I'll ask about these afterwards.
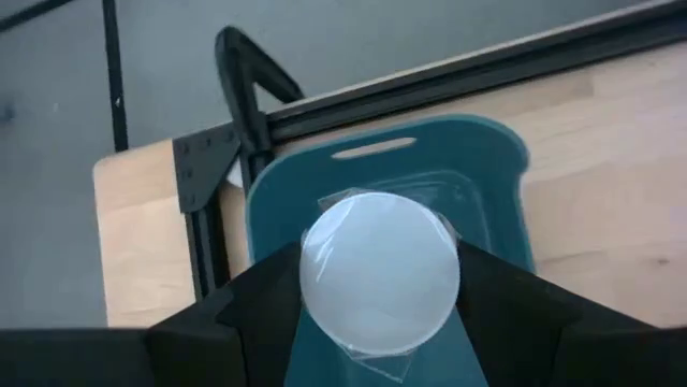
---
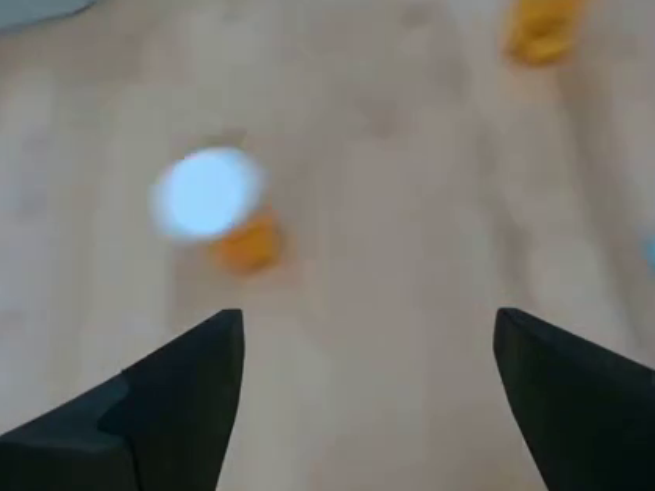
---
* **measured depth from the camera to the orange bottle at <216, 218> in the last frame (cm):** 22
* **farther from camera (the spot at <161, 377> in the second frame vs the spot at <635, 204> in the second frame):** spot at <635, 204> in the second frame
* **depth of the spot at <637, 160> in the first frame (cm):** 21
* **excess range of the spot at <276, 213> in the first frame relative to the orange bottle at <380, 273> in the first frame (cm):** 11
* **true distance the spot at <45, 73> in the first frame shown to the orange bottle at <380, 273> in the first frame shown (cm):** 207
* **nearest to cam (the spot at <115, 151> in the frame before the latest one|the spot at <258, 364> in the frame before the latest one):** spot at <258, 364> in the frame before the latest one
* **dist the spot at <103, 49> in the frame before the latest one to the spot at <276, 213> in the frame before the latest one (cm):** 171
